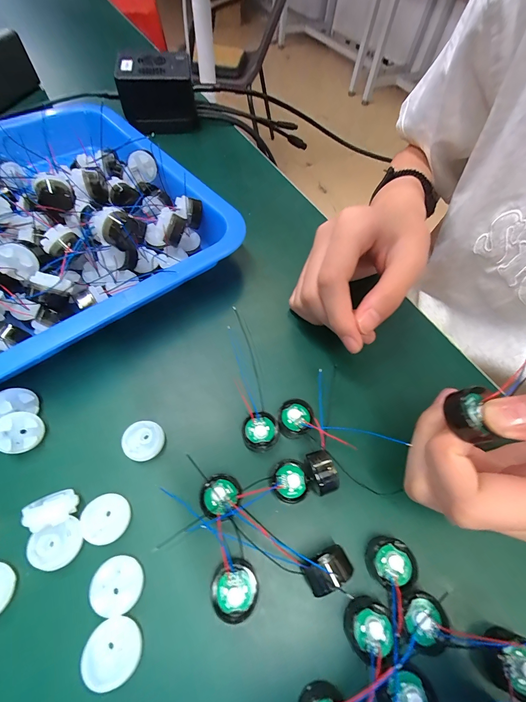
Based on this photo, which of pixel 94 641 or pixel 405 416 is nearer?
pixel 94 641

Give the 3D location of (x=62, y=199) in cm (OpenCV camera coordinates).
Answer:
(-14.1, -10.6, 20.3)

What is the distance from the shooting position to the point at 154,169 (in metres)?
0.234

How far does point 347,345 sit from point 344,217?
2.92 inches

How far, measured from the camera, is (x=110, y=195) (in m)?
0.226

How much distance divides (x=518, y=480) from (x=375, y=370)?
0.093 m

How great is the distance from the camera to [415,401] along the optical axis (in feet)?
0.568

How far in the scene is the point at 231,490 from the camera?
14.4 centimetres

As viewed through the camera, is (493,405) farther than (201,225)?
No

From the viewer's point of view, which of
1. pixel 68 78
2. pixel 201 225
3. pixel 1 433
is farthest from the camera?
pixel 68 78

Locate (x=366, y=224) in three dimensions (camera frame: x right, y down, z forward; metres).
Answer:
(0.058, -0.071, 0.163)

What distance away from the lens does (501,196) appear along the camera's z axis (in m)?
0.214

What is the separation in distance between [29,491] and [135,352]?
0.303 ft

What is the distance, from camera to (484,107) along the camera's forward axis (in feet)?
0.740

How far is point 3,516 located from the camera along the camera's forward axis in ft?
0.465

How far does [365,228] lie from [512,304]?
0.158 m

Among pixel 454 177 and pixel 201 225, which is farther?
pixel 454 177

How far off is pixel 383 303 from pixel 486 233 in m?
0.145

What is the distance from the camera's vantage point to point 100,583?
0.408ft

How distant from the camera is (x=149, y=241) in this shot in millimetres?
220

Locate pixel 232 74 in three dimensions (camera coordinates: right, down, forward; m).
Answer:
(-0.135, -1.245, 1.314)

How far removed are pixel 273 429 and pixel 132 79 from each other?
1.202 feet

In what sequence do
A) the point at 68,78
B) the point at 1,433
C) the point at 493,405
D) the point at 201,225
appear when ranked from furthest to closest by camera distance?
the point at 68,78, the point at 201,225, the point at 1,433, the point at 493,405
